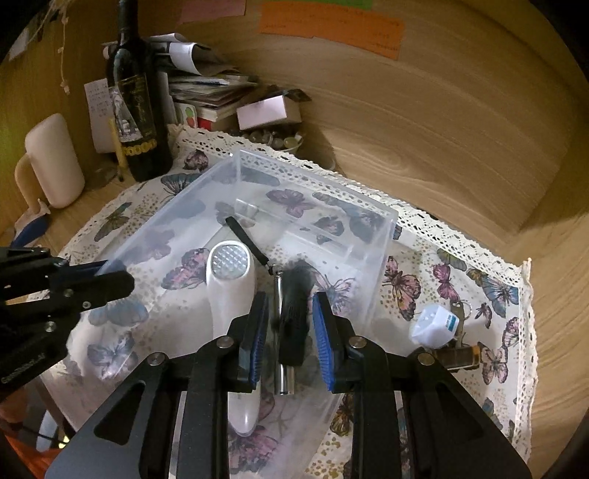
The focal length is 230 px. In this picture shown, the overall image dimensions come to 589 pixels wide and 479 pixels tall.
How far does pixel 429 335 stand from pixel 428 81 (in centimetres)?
30.3

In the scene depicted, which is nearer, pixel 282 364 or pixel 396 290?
pixel 282 364

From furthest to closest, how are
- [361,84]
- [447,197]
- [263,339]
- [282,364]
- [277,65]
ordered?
[447,197] → [277,65] → [361,84] → [282,364] → [263,339]

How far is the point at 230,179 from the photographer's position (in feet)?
0.712

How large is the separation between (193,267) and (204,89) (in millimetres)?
216

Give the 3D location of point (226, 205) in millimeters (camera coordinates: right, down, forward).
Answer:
(-70, -43, 248)

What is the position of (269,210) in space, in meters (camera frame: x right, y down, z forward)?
(-0.022, -0.039, 0.259)

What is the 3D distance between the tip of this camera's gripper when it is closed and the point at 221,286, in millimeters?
57

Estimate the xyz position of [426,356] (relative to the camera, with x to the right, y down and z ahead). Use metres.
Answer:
(0.050, 0.041, 0.064)

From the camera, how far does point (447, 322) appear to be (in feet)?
0.514

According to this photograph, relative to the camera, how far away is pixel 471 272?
0.238m

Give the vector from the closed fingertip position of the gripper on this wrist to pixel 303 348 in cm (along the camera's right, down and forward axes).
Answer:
(1.0, 4.2, 2.9)

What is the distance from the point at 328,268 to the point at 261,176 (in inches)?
4.44

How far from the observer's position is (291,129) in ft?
1.007

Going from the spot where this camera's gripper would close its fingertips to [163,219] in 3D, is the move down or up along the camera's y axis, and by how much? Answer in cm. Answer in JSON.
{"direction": "up", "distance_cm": 5.4}

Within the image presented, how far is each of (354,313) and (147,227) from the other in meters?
0.183

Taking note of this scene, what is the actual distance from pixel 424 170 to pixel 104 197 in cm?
49.3

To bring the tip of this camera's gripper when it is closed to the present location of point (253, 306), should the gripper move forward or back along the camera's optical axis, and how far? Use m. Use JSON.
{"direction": "back", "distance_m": 0.025}

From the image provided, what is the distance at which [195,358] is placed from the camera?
0.223 feet

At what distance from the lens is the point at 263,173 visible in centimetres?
21.5

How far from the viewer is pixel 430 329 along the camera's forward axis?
16.1 cm

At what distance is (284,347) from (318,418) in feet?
0.213

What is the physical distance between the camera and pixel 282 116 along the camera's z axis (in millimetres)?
260

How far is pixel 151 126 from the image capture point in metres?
0.235

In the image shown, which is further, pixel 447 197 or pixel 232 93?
pixel 447 197

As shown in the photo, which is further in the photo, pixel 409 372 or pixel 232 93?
pixel 232 93

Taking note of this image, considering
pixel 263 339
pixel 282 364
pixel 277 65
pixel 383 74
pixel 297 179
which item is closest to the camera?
pixel 263 339
